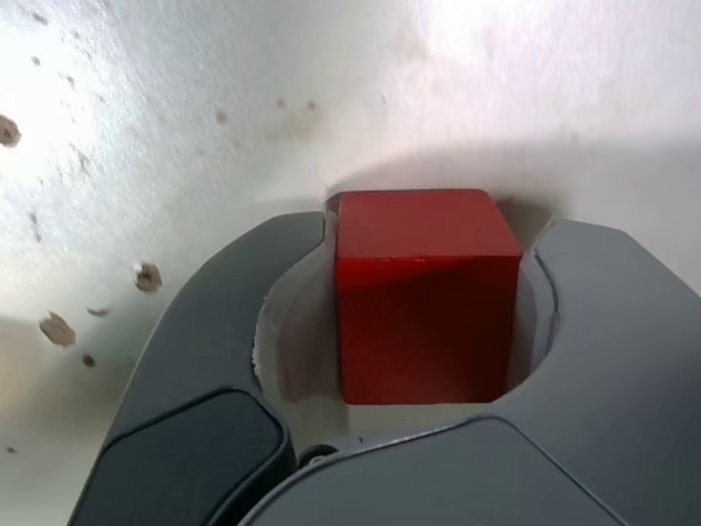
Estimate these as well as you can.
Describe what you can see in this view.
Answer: A plain red cube sits between my two dark grey gripper fingers. Behind it is a pale, slightly shiny surface with scattered brown marks and chips. Light reflects off the upper part of the surface, and soft shadows fall around the cube and fingers.
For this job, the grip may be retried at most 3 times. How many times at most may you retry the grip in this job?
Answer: I may retry the grip at most 3 times.
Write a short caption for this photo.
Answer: A red cube between the grey fingers of a gripper, above a pale, marked surface.
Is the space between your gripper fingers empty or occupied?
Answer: The space between my gripper fingers is occupied.
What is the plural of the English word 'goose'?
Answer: The plural of 'goose' is 'geese'.
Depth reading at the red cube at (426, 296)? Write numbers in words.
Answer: Eleven centimetres
